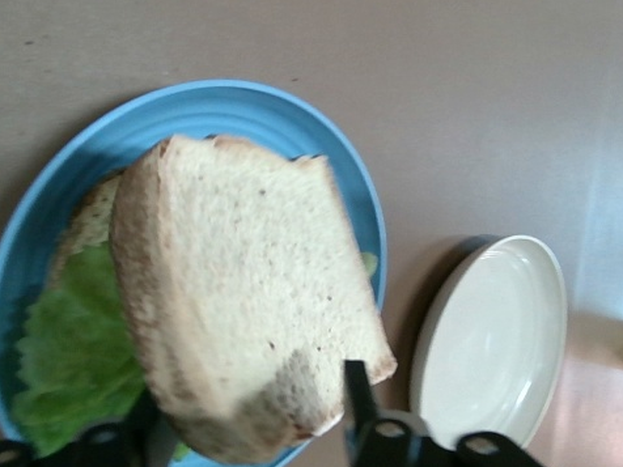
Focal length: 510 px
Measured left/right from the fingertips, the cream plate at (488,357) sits 17.2 centimeters right.
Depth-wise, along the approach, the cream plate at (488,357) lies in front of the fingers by 25.3 centimeters.
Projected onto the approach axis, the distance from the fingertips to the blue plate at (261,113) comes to 9.0 centimeters.
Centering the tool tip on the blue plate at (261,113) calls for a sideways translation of 0.7 centimeters left.
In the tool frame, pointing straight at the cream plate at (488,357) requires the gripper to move down.
